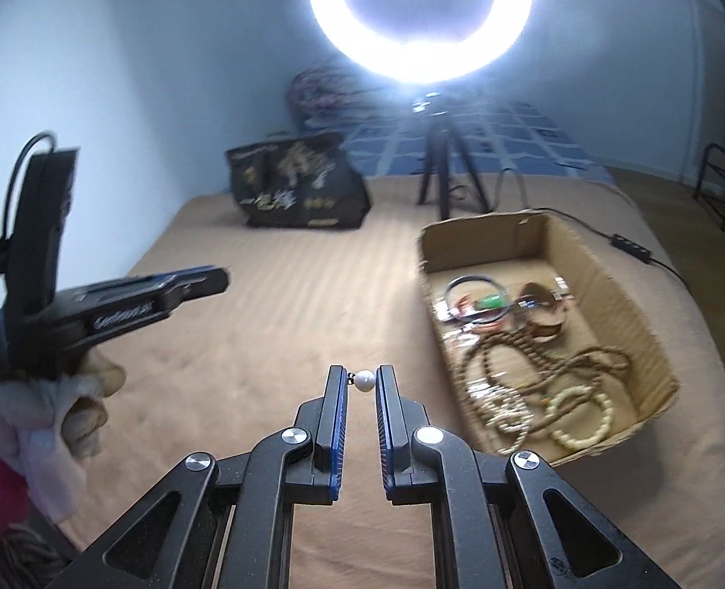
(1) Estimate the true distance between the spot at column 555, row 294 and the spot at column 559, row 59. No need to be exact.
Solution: About 154 centimetres.
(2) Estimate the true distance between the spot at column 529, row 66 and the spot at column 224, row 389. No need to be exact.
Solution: About 170 centimetres.
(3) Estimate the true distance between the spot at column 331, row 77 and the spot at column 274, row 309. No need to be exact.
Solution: About 98 centimetres.
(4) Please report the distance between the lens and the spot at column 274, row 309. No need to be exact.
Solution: About 37 centimetres.
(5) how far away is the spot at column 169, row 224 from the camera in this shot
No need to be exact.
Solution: About 63 centimetres.
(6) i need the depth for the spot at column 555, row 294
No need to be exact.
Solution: About 27 centimetres.
